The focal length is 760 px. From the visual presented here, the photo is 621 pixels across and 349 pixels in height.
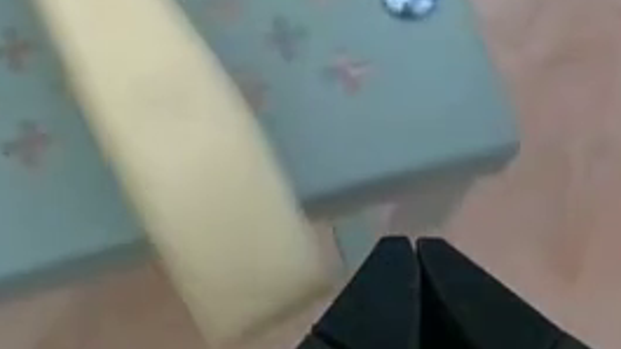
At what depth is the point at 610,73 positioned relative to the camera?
0.291 meters

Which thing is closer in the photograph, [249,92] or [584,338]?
[249,92]

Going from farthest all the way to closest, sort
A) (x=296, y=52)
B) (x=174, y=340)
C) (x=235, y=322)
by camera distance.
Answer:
(x=174, y=340)
(x=296, y=52)
(x=235, y=322)

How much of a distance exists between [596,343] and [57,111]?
0.695 feet

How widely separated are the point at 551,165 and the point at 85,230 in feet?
0.688

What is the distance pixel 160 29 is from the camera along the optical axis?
10.5 centimetres

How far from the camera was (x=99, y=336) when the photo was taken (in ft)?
0.818

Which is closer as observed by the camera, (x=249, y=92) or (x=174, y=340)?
(x=249, y=92)

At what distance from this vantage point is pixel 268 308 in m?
0.095

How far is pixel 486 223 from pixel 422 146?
0.165 m

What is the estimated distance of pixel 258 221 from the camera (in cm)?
9.7

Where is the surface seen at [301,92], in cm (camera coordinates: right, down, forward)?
(-0.1, -1.2, 11.4)

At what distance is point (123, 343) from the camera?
0.249m

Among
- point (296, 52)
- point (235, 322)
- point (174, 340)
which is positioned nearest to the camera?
point (235, 322)

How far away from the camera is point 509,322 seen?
0.078 m

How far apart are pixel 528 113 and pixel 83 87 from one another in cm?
21.3

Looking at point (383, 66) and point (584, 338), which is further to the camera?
point (584, 338)

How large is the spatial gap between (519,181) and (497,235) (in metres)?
0.022

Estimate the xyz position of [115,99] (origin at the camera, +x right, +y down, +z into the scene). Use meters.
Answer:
(-0.026, -0.010, 0.101)

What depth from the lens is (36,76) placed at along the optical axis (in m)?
0.112

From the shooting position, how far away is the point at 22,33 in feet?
0.375

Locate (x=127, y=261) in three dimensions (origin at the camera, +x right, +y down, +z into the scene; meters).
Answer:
(-0.026, 0.012, 0.110)
